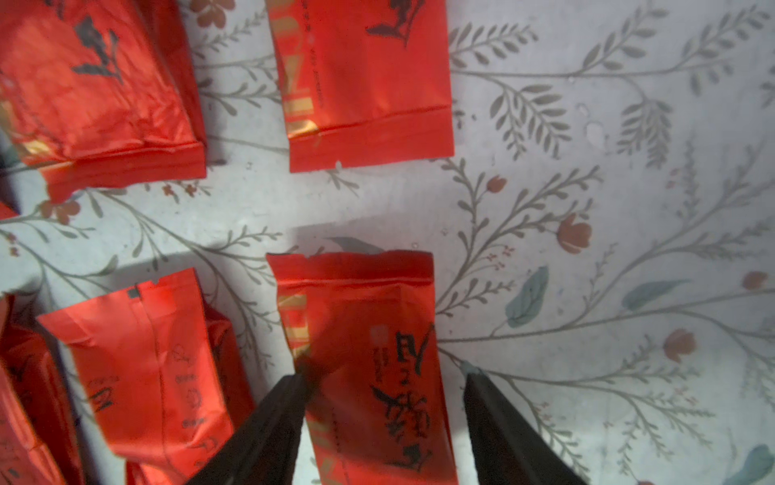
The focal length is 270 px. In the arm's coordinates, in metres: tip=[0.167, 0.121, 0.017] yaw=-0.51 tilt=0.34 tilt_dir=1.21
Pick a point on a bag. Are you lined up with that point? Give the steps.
Bag: at (369, 389)
Spot straight below the gripper: (386, 392)
Gap right in the image ≈ -0.006 m
Gap up in the image ≈ 0.004 m
Image right, in the arm's axes = (cos(yaw), sin(yaw)) = (cos(-0.51), sin(-0.51)) = (0.873, -0.488)
Image up, in the arm's axes = (-sin(yaw), cos(yaw)) = (0.488, 0.873)
Move = gap right × image right + gap up × image up = -0.006 × (0.873, -0.488) + 0.004 × (0.488, 0.873) = (-0.003, 0.006) m
Target = tip + move = (0.167, 0.121) + (-0.003, 0.006) = (0.164, 0.127) m
Length of the move = √((-0.003)² + 0.006²) = 0.007 m
Lined up (within 0.02 m)? 0.007 < 0.02, so yes
